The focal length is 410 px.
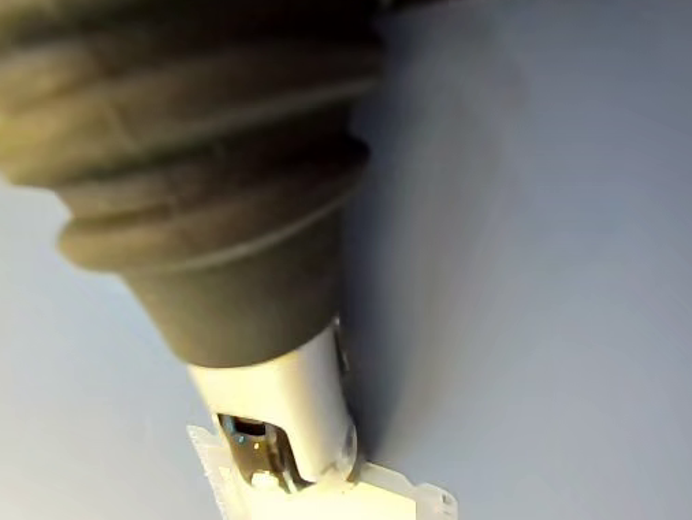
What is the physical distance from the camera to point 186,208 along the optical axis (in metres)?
0.067

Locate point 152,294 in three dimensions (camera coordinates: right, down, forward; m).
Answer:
(-0.037, 0.007, 0.080)

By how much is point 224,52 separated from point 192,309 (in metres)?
0.046

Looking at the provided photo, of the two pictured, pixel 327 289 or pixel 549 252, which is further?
pixel 549 252

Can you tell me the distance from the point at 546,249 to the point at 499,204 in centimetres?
1.9

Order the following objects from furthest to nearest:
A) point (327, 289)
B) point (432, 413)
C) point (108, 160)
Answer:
point (432, 413), point (327, 289), point (108, 160)

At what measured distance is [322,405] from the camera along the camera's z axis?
0.104 metres

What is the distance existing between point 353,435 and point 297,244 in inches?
3.53

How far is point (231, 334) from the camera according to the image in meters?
0.085

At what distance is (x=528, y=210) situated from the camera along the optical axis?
0.393ft

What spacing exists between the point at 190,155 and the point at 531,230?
0.097 m

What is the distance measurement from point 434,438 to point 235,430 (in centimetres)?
7.6

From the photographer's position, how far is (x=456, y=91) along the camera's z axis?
0.120m

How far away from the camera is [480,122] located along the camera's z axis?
0.120m

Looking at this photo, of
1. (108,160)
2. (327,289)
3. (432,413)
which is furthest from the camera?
(432,413)

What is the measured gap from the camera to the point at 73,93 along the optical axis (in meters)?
0.062

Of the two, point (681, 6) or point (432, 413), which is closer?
point (681, 6)

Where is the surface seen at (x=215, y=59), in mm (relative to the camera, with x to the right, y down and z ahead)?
(-19, -29, 62)

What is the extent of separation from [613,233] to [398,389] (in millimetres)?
82

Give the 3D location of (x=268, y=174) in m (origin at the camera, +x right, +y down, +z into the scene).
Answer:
(-0.013, -0.014, 0.069)

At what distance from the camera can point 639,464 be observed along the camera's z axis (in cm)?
12.8

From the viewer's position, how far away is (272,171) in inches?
2.75

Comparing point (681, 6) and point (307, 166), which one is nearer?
point (307, 166)
